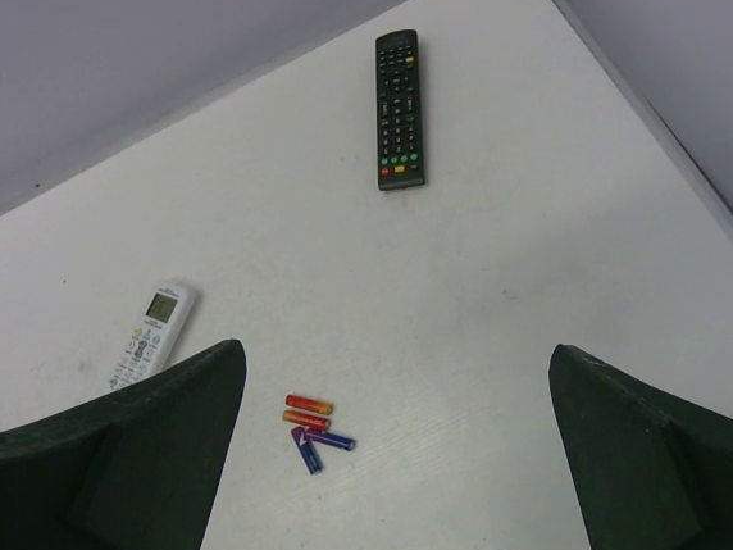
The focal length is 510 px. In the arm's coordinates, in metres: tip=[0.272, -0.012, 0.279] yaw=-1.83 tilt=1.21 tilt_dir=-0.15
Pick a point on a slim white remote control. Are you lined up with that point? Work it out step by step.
Slim white remote control: at (158, 327)
Going straight down, the gripper lands at: (492, 423)
Offset right in the picture ≈ -0.321 m
Offset up in the picture ≈ 0.095 m
Picture right, in the arm's axes = (cos(yaw), sin(yaw)) = (cos(-1.83), sin(-1.83)) = (-0.256, -0.967)
Picture up, in the arm's axes = (-sin(yaw), cos(yaw)) = (0.967, -0.256)
Move = offset right × picture right + offset up × picture up = -0.321 × (-0.256, -0.967) + 0.095 × (0.967, -0.256) = (0.174, 0.286) m
Goal = tip + move = (0.272, -0.012) + (0.174, 0.286) = (0.446, 0.274) m
Distance to move = √(0.174² + 0.286²) = 0.335 m
Lined up (within 0.02 m)? 0.335 ≥ 0.02, so no
